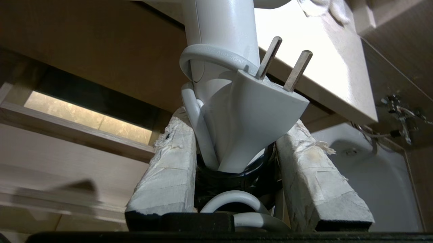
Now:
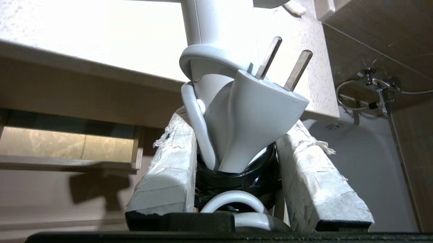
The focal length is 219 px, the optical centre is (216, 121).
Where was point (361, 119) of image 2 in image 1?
[379, 149]
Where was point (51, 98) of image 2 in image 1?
[100, 54]
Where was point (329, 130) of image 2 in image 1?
[346, 155]
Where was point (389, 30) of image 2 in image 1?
[422, 55]
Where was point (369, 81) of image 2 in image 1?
[394, 108]
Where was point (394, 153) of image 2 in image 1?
[409, 192]
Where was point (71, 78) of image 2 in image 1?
[133, 29]
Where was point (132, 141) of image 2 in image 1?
[150, 132]
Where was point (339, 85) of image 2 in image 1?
hidden
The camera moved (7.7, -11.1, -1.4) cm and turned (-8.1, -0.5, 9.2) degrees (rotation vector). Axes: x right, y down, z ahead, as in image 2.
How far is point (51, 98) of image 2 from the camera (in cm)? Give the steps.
Same point in image 1: (100, 54)
Lens distortion: small
Without the rotation = (100, 54) rotated by (8.1, 0.5, -9.2) degrees = (85, 40)
Disparity in y = 40 − 98 = -58 px
Pixels from centre = 40 − 121 = -81 px
Depth = (focal length × move down − pixels from centre × move ahead) / disparity = (219 × (-11.1) − (-81) × (-1.4)) / (-58) = (-2430.9 − 113.4) / (-58) = -2544.3 / (-58) = 43.9 cm
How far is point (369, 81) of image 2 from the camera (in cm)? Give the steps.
Same point in image 1: (394, 108)
Lens distortion: small
Without the rotation = (394, 108) rotated by (8.1, 0.5, -9.2) degrees = (395, 47)
Disparity in y = 47 − 81 = -34 px
Pixels from centre = 47 − 121 = -74 px
Depth = (focal length × move down − pixels from centre × move ahead) / disparity = (219 × (-11.1) − (-74) × (-1.4)) / (-34) = (-2430.9 − 103.6) / (-34) = -2534.5 / (-34) = 74.5 cm
